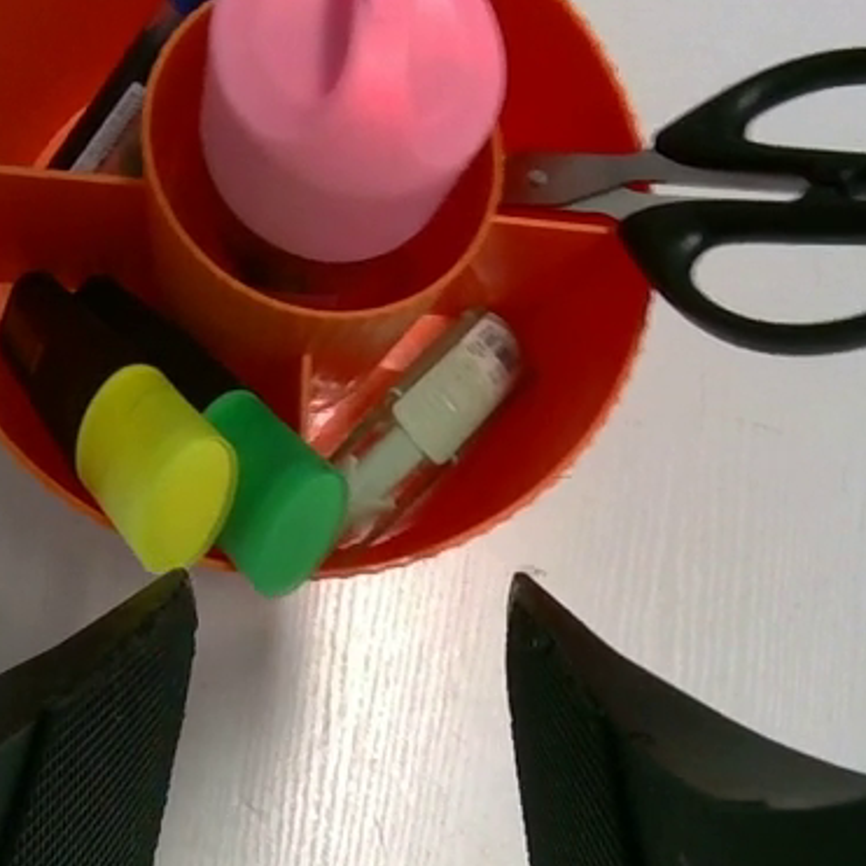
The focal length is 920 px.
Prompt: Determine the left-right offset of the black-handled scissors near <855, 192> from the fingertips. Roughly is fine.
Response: Right 9 centimetres

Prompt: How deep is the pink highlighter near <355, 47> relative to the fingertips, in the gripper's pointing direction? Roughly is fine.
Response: 4 centimetres

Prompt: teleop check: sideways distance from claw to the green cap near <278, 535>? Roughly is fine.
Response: Left 1 centimetre

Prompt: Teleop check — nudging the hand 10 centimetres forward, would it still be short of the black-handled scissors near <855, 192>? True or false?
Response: False

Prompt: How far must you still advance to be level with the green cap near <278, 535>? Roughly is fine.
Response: 1 centimetre

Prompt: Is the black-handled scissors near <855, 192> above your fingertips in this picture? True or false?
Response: True

